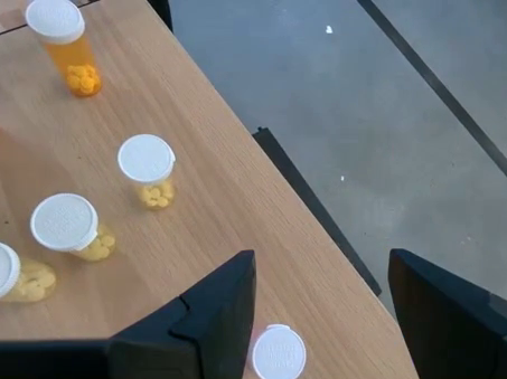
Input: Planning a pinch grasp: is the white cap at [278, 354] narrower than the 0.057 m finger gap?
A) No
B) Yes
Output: B)
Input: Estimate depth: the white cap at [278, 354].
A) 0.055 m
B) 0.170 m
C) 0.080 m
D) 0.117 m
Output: B)
